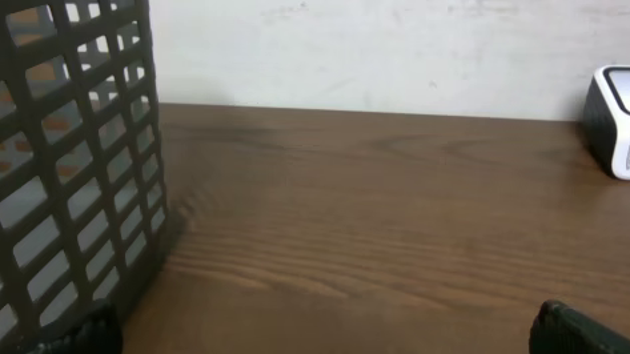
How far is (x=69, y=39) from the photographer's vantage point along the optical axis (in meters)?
0.20

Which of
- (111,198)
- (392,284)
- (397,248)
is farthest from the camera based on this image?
(397,248)

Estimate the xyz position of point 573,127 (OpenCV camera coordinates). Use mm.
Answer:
(338, -65, 555)

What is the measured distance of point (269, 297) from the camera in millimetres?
326

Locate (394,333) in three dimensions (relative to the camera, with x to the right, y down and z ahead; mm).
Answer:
(55, 107, 296)

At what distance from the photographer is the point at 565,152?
500 mm

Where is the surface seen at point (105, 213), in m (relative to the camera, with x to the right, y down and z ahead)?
(-0.122, 0.021, 0.254)

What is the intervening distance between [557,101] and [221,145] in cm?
43.7

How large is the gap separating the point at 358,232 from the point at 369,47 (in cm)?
28.6

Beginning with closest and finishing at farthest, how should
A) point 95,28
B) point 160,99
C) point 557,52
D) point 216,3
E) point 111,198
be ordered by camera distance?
1. point 95,28
2. point 111,198
3. point 557,52
4. point 216,3
5. point 160,99

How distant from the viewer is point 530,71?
0.54 meters

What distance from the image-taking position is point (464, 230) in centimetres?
38.6

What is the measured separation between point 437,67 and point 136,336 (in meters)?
0.46

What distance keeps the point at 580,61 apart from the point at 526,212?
0.818ft

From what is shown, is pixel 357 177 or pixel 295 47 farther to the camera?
pixel 295 47

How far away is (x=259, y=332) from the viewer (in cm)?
30.1

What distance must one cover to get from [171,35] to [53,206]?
472 millimetres

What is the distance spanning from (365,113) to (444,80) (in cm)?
11.4

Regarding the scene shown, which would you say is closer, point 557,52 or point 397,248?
point 397,248

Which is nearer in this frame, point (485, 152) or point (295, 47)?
point (485, 152)

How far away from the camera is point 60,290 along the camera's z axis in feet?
0.74

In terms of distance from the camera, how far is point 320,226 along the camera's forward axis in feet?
1.30

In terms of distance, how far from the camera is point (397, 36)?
553mm
